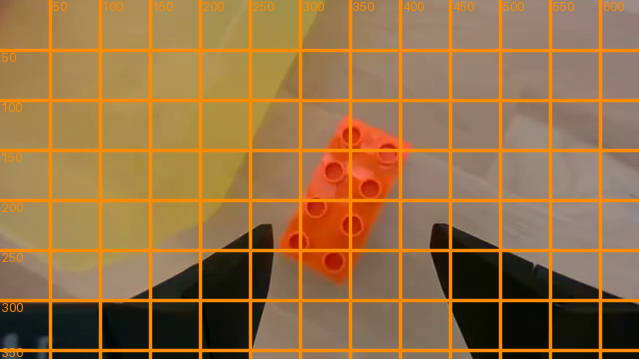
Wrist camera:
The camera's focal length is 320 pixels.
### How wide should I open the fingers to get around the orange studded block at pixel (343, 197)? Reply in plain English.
The physical width of the orange studded block at pixel (343, 197) comes out to 2.9 cm.

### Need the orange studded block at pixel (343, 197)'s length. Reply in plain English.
The longest measurement of the orange studded block at pixel (343, 197) is around 6.0 cm.

